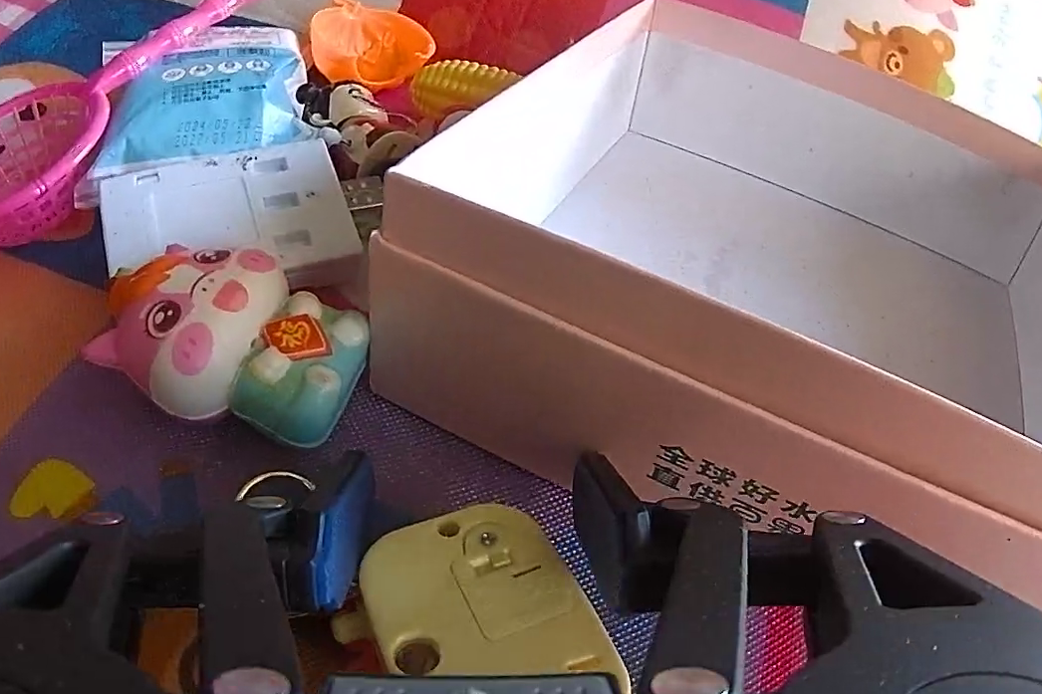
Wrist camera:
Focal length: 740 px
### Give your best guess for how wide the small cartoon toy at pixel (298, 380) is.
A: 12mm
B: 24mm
B

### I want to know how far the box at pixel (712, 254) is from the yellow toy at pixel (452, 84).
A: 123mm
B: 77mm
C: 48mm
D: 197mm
A

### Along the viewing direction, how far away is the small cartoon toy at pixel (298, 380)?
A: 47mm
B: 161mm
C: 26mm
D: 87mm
B

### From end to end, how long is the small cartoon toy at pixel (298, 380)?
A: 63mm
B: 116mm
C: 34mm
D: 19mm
C

